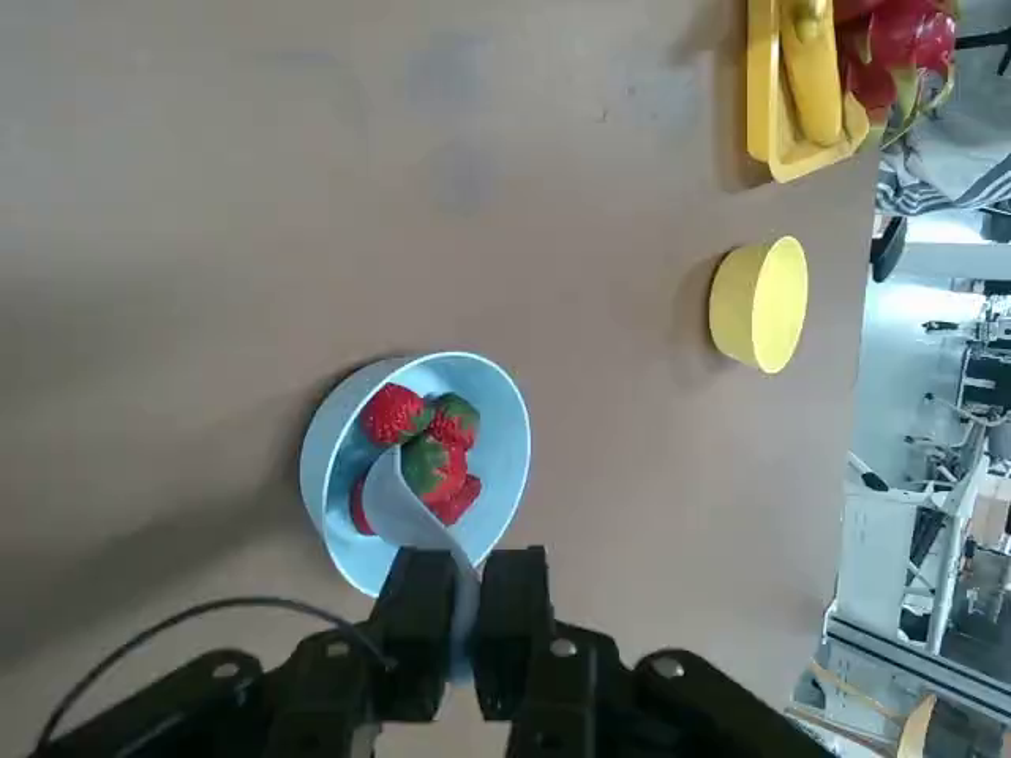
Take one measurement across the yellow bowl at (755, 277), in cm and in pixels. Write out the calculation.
Physical size ≈ 10.2 cm
Opposite edges: (759, 245), (759, 368)
Apparent size = 368 - 245 = 123 px
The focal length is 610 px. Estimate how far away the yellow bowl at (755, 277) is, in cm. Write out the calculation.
Distance = focal length × physical size / apparent size = 610 × 10.2 / 123 = 50.6 cm
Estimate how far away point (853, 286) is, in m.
0.80
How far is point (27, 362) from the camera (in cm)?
20.6
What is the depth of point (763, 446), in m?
0.69
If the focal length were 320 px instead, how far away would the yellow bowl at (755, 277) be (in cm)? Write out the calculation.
Distance = focal length × physical size / apparent size = 320 × 10.2 / 123 = 26.5 cm
